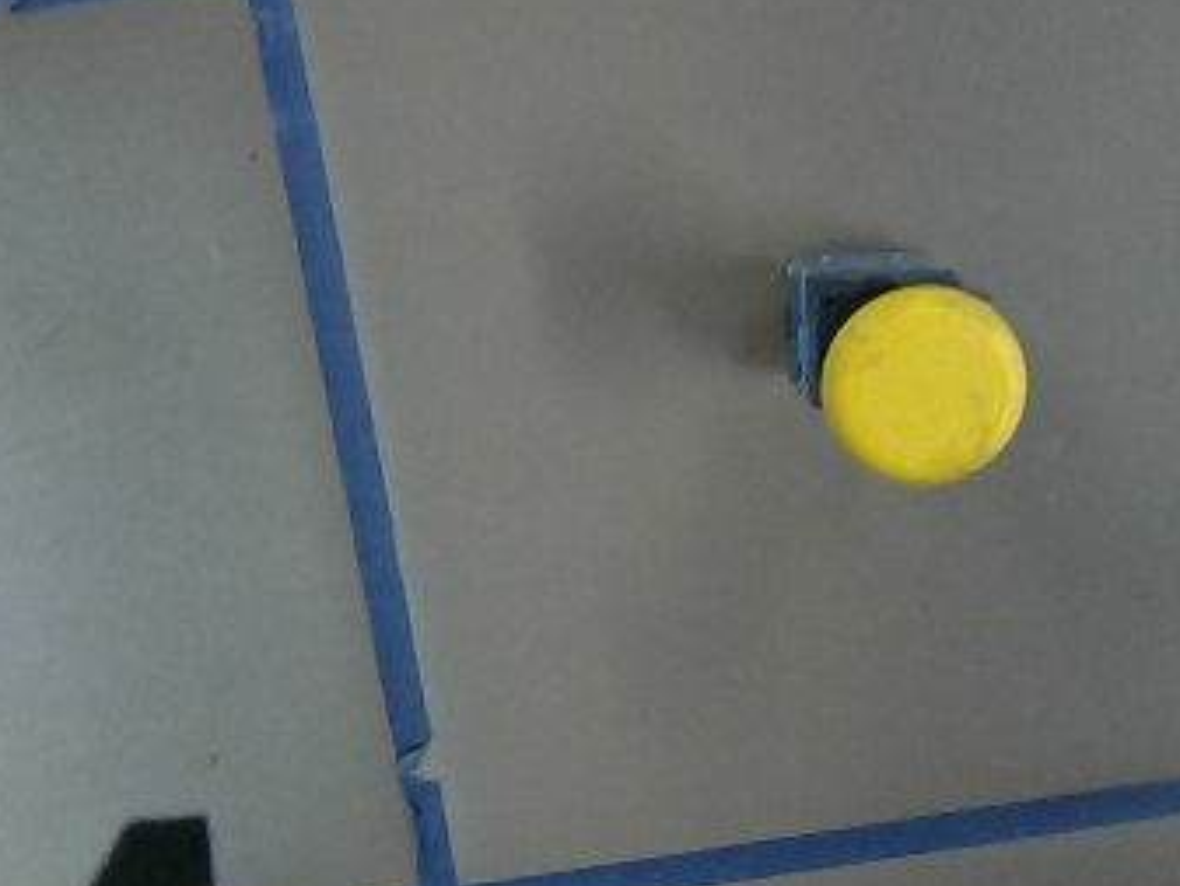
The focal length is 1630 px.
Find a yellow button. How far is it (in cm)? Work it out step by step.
Location: (926, 379)
Edges: (855, 456), (996, 314)
Apparent span = sqrt((996 - 855)^2 + (456 - 314)^2) = 200 px
Real span: about 3.7 cm
Depth = focal length * real span / apparent span = 1630 * 3.7 / 200 = 30.2 cm
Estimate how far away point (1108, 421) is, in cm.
38.7
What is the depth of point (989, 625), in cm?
39.6
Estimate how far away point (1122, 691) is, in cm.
39.9
